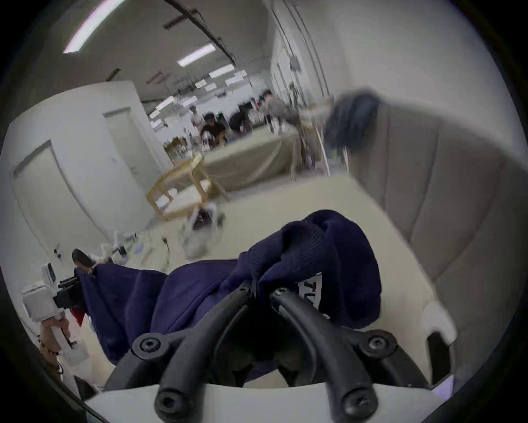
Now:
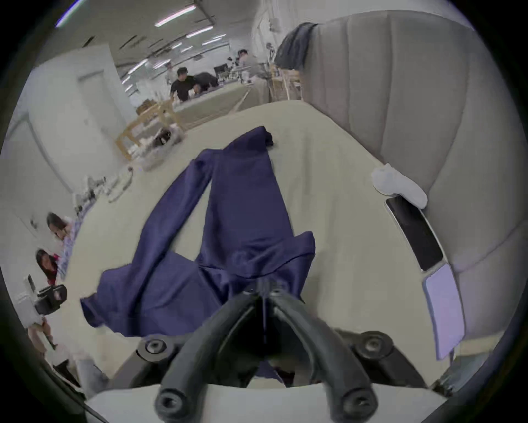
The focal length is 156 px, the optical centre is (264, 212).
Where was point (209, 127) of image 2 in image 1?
[252, 210]
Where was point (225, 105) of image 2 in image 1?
[259, 157]
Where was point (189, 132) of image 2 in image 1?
[229, 209]
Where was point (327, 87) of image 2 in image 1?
[396, 195]
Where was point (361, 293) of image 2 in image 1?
out of view
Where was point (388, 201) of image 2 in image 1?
[428, 339]
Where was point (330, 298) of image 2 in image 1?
out of view
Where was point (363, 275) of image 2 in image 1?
out of view
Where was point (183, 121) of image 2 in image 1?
[216, 172]
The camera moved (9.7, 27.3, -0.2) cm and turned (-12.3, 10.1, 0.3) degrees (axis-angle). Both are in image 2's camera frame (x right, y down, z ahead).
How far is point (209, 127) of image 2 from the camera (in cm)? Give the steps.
In image 1: (252, 210)
Lens distortion: too large to triangulate
Depth by eye: about 69.6 cm
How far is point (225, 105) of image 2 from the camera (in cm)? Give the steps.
In image 1: (259, 157)
Lens distortion: too large to triangulate
Depth by eye: about 152.5 cm
